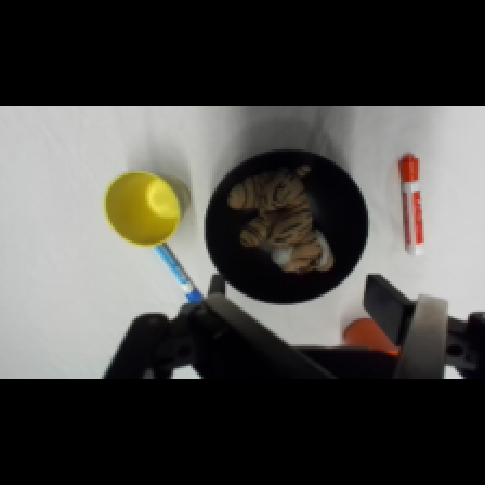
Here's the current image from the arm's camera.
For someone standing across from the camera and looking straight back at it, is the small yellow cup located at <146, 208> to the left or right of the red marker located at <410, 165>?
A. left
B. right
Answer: B
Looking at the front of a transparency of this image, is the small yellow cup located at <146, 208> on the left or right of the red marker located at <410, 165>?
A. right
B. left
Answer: B
